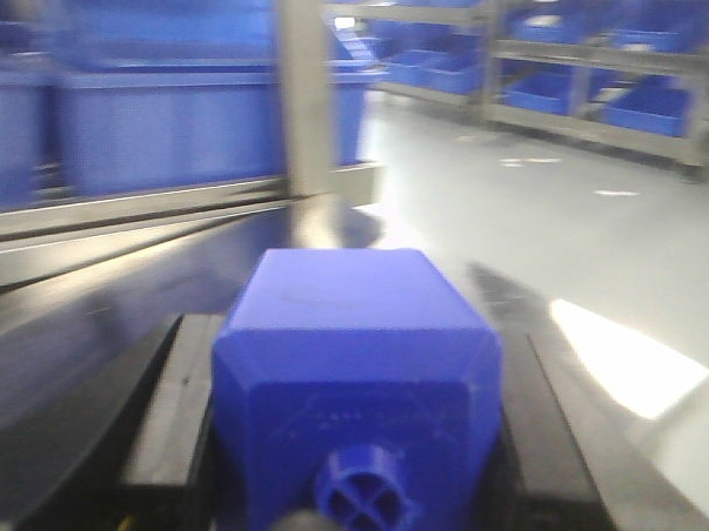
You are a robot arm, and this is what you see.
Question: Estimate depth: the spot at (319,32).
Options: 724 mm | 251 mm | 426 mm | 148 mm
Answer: 724 mm

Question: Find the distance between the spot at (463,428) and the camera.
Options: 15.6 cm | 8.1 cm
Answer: 8.1 cm

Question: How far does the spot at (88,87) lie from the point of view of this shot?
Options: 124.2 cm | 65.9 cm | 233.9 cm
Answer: 65.9 cm

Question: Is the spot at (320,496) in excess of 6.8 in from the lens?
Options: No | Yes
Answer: No

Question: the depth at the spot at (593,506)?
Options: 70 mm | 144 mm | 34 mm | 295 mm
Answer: 70 mm

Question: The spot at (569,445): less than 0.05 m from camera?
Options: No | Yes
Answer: No

